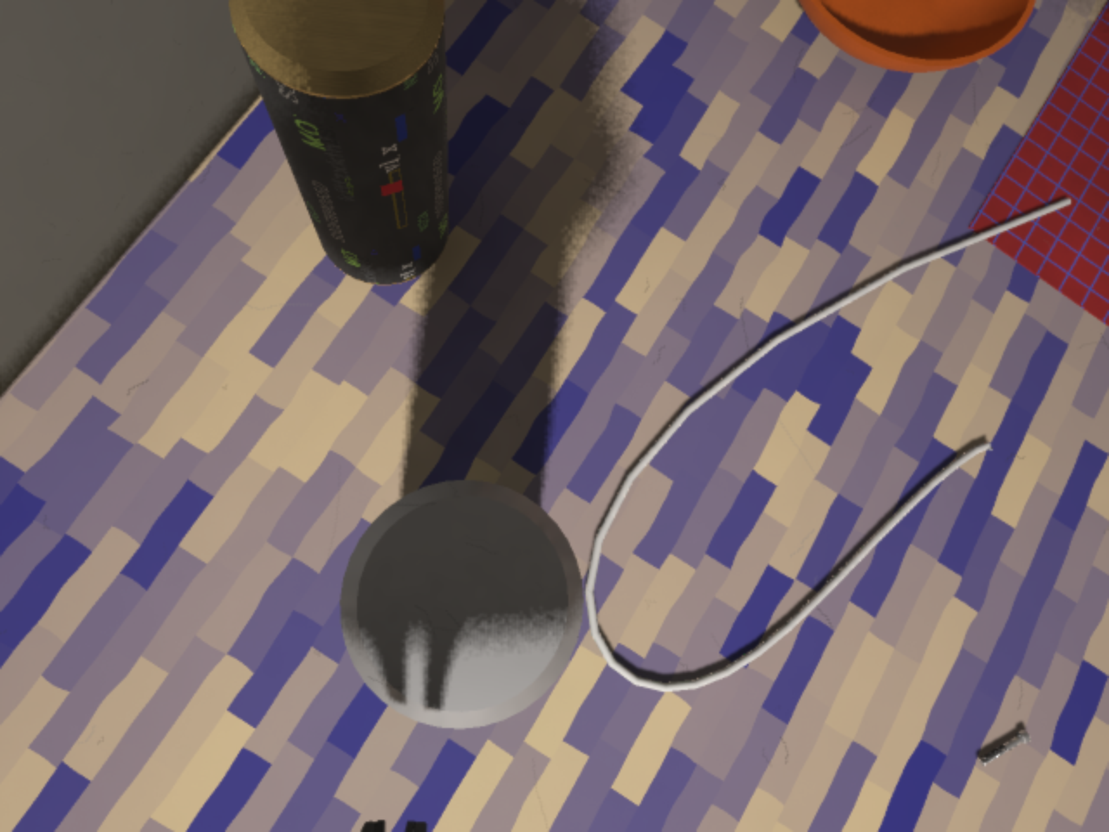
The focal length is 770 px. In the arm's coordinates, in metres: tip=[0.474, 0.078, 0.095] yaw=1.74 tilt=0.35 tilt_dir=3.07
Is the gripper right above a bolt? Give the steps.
Bolt: at (1005, 747)
Where the gripper would land: (427, 700)
Gap right in the picture ≈ 0.227 m
Gap up in the picture ≈ -0.015 m
Picture right, in the arm's axes = (cos(yaw), sin(yaw)) = (cos(1.74), sin(1.74)) = (-0.168, 0.986)
Picture up, in the arm's axes = (-sin(yaw), cos(yaw)) = (-0.986, -0.168)
Move = gap right × picture right + gap up × picture up = 0.227 × (-0.168, 0.986) + (-0.015) × (-0.986, -0.168) = (-0.023, 0.226) m
Target = tip + move = (0.474, 0.078) + (-0.023, 0.226) = (0.451, 0.304) m
Length of the move = √((-0.023)² + 0.226²) = 0.227 m
Lined up (within 0.02 m)? 0.227 ≥ 0.02, so no
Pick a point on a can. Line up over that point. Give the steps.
Can: at (461, 604)
Where the gripper would land: (427, 700)
Gap right in the picture ≈ 0.010 m
Gap up in the picture ≈ 0.039 m
Picture right, in the arm's axes = (cos(yaw), sin(yaw)) = (cos(1.74), sin(1.74)) = (-0.168, 0.986)
Picture up, in the arm's axes = (-sin(yaw), cos(yaw)) = (-0.986, -0.168)
Move = gap right × picture right + gap up × picture up = 0.010 × (-0.168, 0.986) + 0.039 × (-0.986, -0.168) = (-0.040, 0.003) m
Target = tip + move = (0.474, 0.078) + (-0.040, 0.003) = (0.434, 0.081) m
Length of the move = √((-0.040)² + 0.003²) = 0.040 m
Already lined up (within 0.02 m)? 0.040 ≥ 0.02, so no
